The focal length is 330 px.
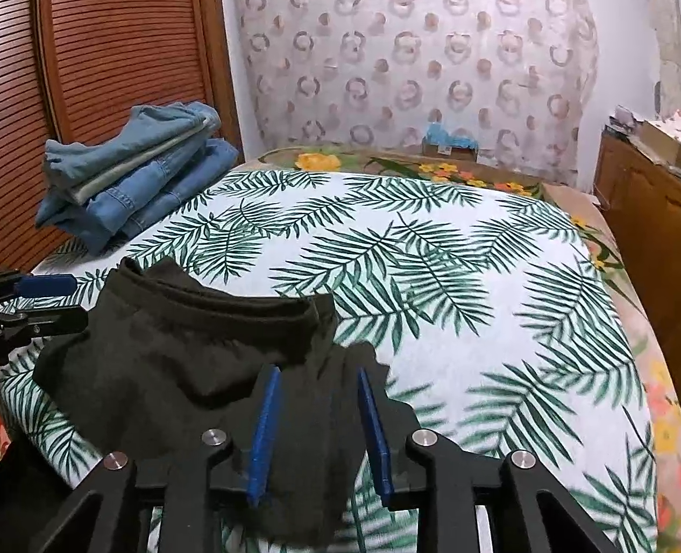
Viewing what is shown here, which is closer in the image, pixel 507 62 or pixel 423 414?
pixel 423 414

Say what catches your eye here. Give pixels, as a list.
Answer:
- slatted wooden wardrobe [68,49]

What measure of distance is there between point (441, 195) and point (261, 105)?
2068mm

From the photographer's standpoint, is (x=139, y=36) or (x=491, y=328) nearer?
(x=491, y=328)

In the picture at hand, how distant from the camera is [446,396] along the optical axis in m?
0.18

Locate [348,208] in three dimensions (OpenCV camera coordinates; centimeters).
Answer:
(1.0, -7.5, 37.1)

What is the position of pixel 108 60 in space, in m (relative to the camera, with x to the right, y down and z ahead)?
(-0.654, -0.646, 0.655)

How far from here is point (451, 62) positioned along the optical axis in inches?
60.42

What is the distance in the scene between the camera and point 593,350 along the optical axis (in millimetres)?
189

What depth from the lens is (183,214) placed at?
0.40m

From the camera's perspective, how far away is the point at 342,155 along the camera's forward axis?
1.39 m

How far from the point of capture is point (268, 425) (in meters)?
0.09

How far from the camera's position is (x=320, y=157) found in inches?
53.88

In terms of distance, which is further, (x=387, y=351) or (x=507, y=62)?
(x=507, y=62)

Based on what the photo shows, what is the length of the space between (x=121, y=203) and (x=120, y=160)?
0.175 ft

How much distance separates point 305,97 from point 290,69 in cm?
21.6

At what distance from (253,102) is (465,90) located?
4.472 ft

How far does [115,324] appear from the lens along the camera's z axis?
174mm
